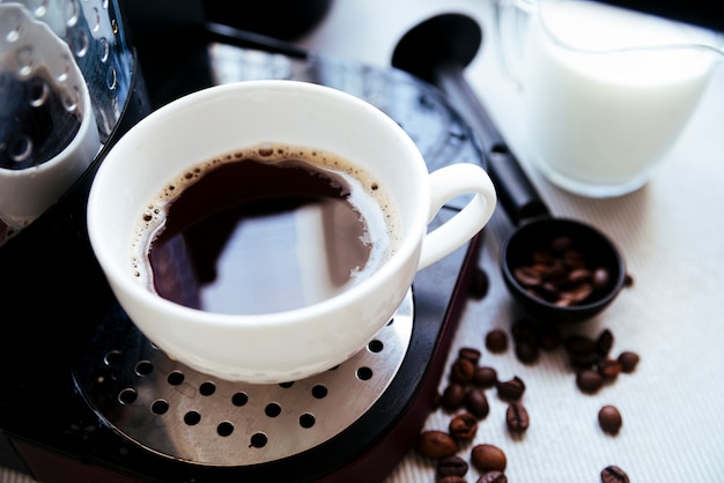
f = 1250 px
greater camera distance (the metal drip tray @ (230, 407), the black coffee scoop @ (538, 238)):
The black coffee scoop
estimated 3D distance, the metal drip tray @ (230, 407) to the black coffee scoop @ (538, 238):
5.9 in
